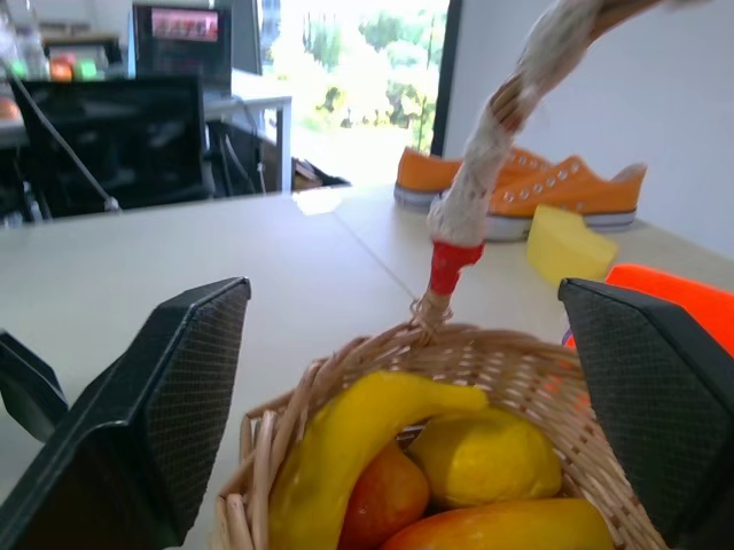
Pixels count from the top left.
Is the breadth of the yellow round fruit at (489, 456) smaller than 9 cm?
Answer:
Yes
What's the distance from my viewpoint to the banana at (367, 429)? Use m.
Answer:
0.188 m or so.
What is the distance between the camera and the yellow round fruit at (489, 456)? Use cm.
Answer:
Roughly 21.3 cm.
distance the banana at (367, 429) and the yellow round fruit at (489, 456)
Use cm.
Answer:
Around 6.7 cm.
